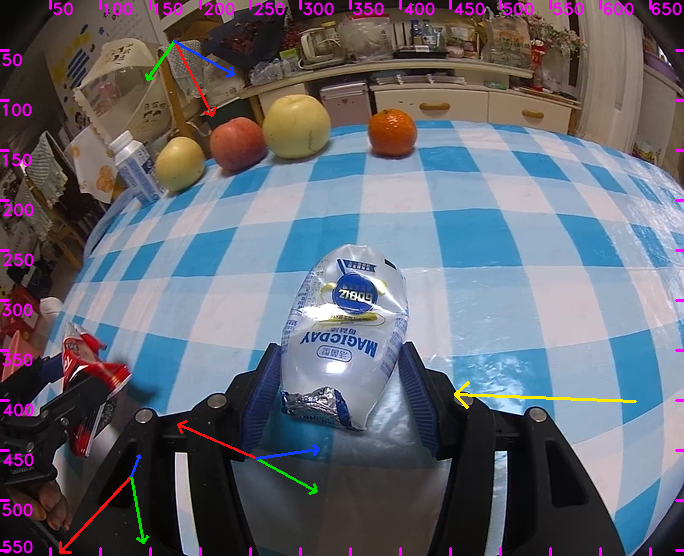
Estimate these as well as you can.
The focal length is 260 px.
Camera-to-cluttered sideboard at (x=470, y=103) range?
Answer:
The cluttered sideboard at (x=470, y=103) sits about 921 millimeters away.
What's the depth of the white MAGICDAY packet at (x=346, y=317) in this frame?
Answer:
Looks like 122 millimeters.
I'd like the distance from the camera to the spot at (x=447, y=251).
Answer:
Somewhere near 161 millimeters.
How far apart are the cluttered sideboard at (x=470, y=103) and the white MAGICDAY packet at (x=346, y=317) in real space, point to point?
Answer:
Looks like 1314 millimeters.
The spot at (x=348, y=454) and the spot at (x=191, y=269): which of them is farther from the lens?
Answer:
the spot at (x=191, y=269)
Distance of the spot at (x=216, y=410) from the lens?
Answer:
It's 68 millimeters away.
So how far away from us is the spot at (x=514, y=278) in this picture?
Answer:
Its depth is about 139 millimeters.
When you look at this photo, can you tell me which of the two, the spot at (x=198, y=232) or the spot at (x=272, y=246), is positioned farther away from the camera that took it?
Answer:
Farther: the spot at (x=198, y=232)
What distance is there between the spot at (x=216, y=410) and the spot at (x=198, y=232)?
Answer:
I'd say 221 millimeters.
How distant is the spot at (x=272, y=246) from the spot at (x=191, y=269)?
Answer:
Around 81 millimeters, point to point.
